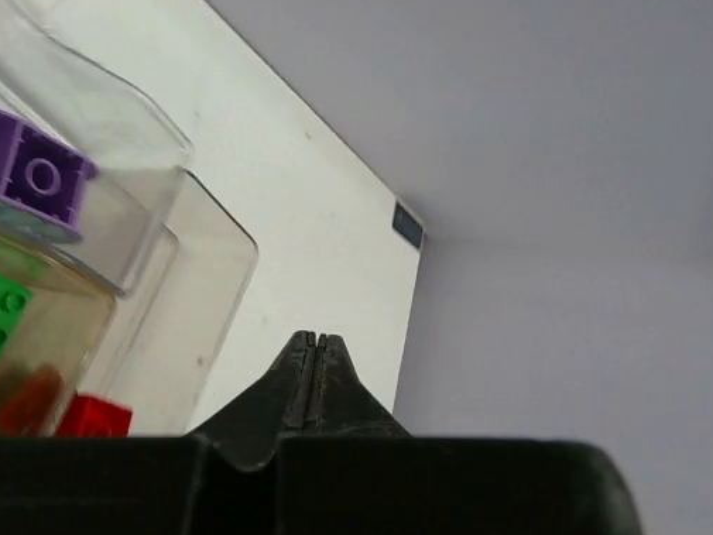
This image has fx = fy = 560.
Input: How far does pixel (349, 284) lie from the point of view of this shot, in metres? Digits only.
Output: 0.541
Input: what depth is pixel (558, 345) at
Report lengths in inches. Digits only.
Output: 27.9
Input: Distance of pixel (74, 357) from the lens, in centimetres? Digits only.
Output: 20.9
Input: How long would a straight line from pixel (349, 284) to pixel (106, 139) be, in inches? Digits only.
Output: 12.2
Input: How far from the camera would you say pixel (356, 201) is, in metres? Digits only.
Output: 0.538
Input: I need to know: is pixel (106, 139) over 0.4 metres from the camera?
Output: No
